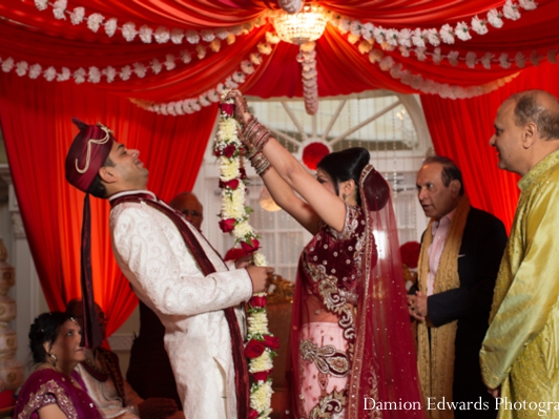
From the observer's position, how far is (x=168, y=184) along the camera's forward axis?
524cm

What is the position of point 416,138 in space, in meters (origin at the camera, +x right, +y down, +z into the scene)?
(1.35, -0.71, 6.77)

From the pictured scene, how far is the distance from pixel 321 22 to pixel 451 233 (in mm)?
1291

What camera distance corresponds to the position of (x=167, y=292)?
2.37 metres

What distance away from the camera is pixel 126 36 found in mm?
3426

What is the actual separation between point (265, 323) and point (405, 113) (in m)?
4.61

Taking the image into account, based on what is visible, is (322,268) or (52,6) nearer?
(322,268)

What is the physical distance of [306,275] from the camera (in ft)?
8.88

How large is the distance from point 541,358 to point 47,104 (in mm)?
3529

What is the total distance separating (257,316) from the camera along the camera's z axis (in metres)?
2.60

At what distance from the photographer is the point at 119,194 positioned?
262cm

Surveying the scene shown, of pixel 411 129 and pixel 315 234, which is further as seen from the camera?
pixel 411 129

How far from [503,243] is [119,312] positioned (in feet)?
9.44

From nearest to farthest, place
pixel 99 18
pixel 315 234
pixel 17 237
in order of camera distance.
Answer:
pixel 315 234 → pixel 99 18 → pixel 17 237

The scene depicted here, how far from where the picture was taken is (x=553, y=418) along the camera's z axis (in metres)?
2.21

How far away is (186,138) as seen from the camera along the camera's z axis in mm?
5231

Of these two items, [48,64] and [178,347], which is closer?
[178,347]

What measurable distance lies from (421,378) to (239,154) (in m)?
1.61

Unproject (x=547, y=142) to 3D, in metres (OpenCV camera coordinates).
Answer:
(0.93, -0.23, 2.39)

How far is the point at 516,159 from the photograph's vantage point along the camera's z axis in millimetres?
2418

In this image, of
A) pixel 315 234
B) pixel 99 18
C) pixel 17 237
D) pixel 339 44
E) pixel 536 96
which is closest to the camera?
pixel 536 96

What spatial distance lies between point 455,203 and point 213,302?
5.41 feet

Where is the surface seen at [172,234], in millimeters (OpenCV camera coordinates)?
(-399, 94, 2563)
